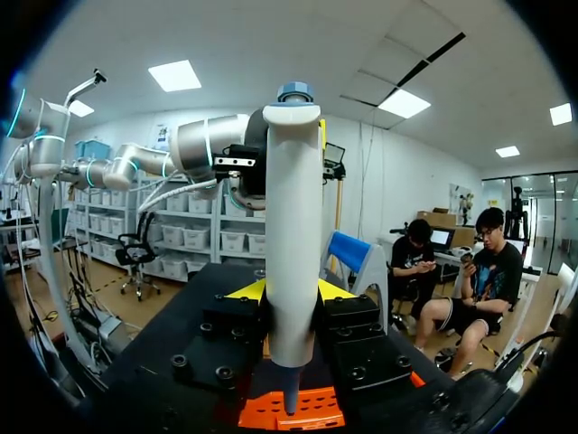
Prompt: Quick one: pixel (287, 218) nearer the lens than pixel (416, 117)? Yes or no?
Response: Yes

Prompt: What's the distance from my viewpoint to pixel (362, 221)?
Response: 2.85 metres

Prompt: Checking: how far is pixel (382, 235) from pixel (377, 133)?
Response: 1.76 metres

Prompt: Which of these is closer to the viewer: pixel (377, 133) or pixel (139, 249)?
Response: Pixel (139, 249)

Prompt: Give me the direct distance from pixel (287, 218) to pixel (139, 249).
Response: 2.25 metres

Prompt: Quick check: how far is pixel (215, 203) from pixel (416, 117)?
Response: 3.21 metres

